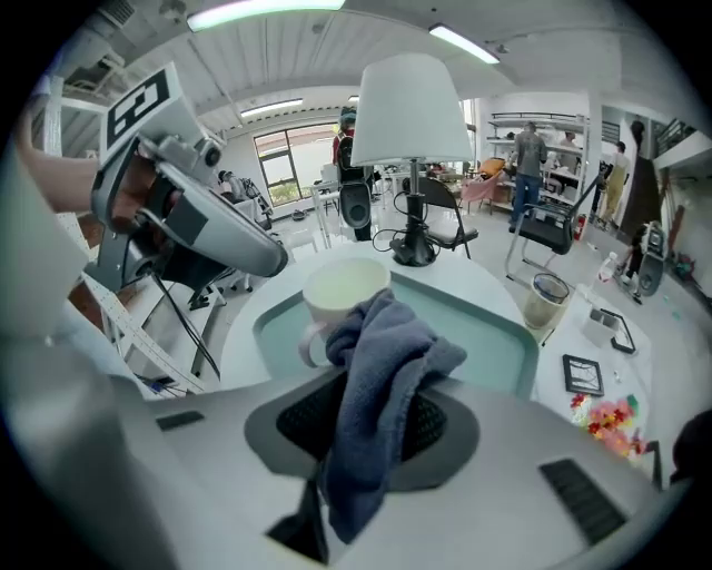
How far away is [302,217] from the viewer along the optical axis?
371.4cm

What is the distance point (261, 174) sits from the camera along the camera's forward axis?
11.671 feet

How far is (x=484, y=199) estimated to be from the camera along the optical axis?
2.85 meters

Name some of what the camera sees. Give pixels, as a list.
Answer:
- blue cloth (383, 379)

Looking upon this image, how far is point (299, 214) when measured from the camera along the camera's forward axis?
3.75 meters

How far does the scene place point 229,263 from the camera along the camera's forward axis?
86 mm

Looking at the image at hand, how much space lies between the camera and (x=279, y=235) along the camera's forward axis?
3.00 metres

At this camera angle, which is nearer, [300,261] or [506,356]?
[506,356]

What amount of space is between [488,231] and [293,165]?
4.62m

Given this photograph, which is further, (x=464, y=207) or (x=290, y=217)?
(x=290, y=217)

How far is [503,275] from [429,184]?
1088 millimetres

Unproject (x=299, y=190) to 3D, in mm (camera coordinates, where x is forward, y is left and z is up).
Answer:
(4055, 1620, 2448)

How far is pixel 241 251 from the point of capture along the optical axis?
87 mm

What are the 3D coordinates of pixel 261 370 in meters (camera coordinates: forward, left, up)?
(0.181, 0.124, -0.111)

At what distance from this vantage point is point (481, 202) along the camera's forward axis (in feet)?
9.68

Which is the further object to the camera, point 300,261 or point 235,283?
point 235,283

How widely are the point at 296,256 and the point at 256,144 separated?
152.64 inches

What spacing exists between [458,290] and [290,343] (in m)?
0.28
